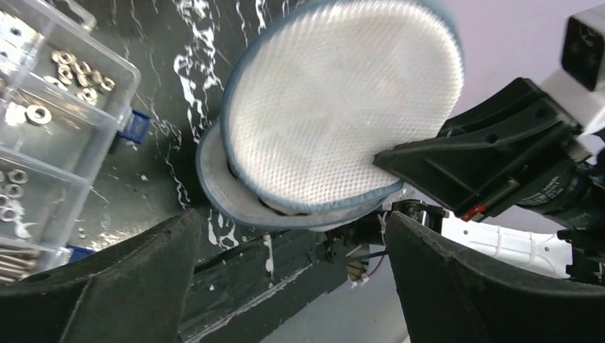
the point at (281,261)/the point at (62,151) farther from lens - The point at (281,261)
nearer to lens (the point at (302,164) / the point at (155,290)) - The point at (155,290)
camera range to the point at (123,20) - 30.0 centimeters
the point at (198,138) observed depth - 35.8 centimeters
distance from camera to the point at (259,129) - 20.3 centimeters
